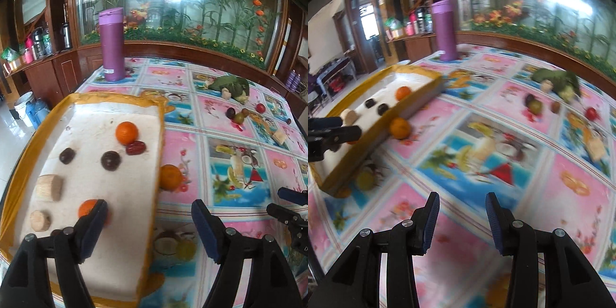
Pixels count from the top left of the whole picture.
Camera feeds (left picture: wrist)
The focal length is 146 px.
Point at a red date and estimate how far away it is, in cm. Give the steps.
Location: (135, 147)
Edge pixels: (125, 148), (146, 147)
Apparent span = √((146 - 125)² + (148 - 147)²) = 21 px
Physical span ≈ 3.0 cm
Distance = focal length · physical span / apparent span = 146 · 3.0 / 21 = 20.9 cm
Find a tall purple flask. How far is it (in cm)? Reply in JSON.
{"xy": [112, 45], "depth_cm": 27.0}
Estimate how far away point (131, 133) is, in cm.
20.4
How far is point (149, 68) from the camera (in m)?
0.402
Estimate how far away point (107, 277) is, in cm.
12.1
